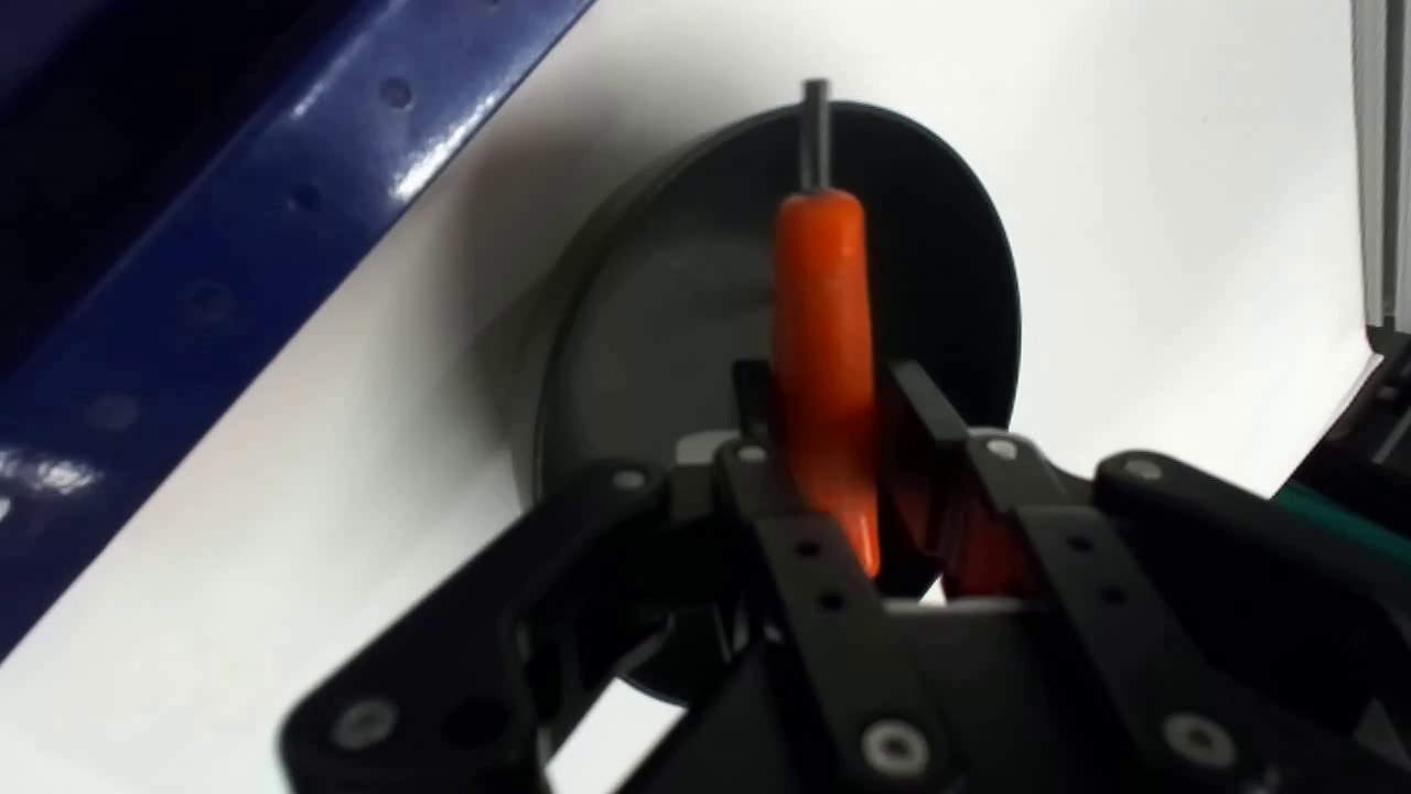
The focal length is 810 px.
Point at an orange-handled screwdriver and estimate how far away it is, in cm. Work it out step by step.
Pixel: (820, 227)
Edges: (772, 331), (870, 327)
Span in pixels = sqrt((870 - 772)^2 + (331 - 327)^2) = 98 px
Physical span: about 1.8 cm
Distance = focal length * physical span / span in pixels = 810 * 1.8 / 98 = 14.9 cm
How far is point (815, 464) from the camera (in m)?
0.151
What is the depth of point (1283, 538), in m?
0.110
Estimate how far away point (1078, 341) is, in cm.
31.3
